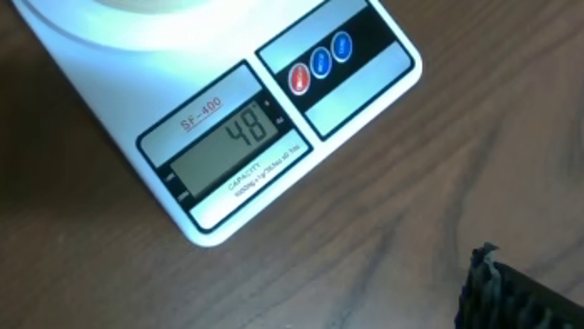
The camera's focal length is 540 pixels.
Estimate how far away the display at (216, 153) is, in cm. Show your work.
Real span: about 5.0 cm
Edges: (182, 180), (266, 117)
Apparent span = sqrt((266 - 182)^2 + (180 - 117)^2) = 105 px
Distance = focal length * real span / apparent span = 540 * 5.0 / 105 = 25.7 cm
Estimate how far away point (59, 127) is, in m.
0.272
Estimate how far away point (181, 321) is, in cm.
25.0
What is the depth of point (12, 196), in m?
0.260
